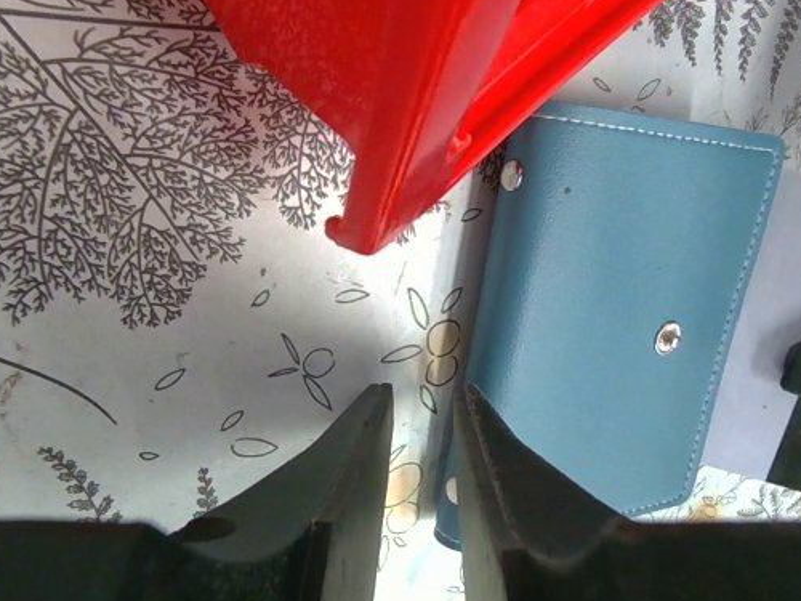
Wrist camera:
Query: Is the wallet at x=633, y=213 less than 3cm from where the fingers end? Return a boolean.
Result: False
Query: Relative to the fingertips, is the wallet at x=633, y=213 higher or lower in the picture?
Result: Higher
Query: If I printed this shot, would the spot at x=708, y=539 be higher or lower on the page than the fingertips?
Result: Lower
